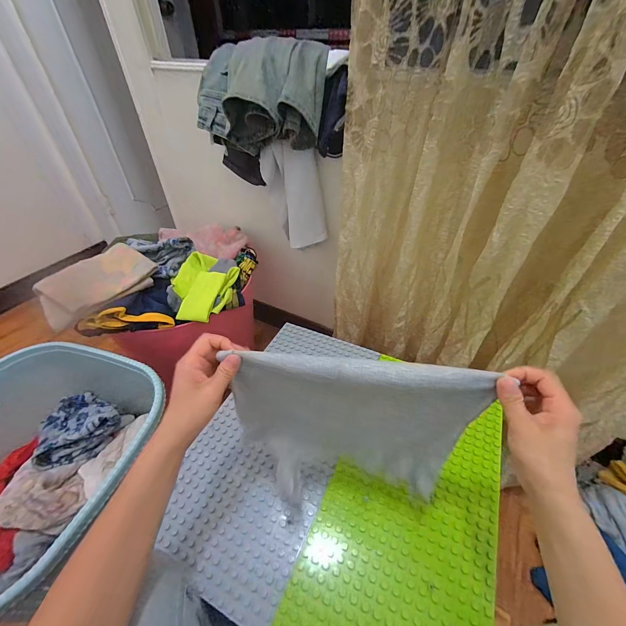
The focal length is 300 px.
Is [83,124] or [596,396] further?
[83,124]

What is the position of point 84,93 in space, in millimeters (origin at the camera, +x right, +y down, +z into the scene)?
(-933, -898, 1243)

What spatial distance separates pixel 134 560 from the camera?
29.5 centimetres

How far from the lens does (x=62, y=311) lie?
67.0 centimetres

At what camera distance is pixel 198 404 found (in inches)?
13.20

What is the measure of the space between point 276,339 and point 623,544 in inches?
34.40

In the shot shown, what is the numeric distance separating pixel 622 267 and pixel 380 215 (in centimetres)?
41.4

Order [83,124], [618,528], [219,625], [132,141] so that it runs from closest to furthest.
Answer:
[219,625] → [618,528] → [83,124] → [132,141]

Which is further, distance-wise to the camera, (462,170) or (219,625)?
(462,170)

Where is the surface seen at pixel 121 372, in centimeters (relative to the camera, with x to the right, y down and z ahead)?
(-52.7, 16.4, 84.0)

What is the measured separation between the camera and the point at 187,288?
0.778 metres

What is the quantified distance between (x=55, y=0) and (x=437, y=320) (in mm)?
1673

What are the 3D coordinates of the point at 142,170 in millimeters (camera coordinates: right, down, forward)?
(-842, -699, 1500)

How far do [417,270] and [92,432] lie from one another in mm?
808

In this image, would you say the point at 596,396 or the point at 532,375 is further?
the point at 596,396

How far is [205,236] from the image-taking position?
0.926m

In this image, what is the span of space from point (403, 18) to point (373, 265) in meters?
0.448

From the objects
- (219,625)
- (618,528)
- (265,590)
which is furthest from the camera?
(618,528)

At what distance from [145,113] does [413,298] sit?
0.969 m

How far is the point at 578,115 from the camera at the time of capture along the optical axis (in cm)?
38.6

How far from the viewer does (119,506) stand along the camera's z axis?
299 millimetres

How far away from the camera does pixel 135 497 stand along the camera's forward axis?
30.1 centimetres

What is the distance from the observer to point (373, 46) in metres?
0.491
